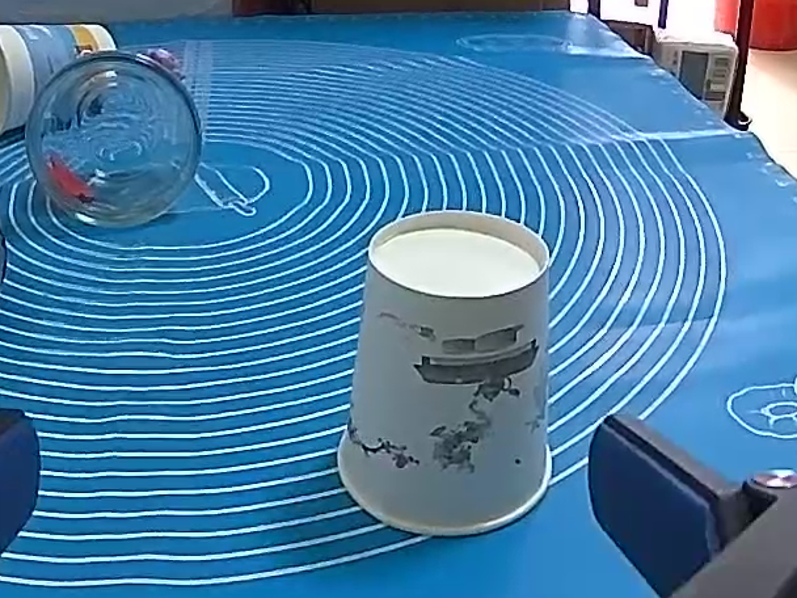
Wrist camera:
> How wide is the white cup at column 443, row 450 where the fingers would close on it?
It's about 5.4 cm across.
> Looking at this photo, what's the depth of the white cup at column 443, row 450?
The depth is 26.7 cm.
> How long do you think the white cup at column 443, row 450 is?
That's around 9.6 cm.
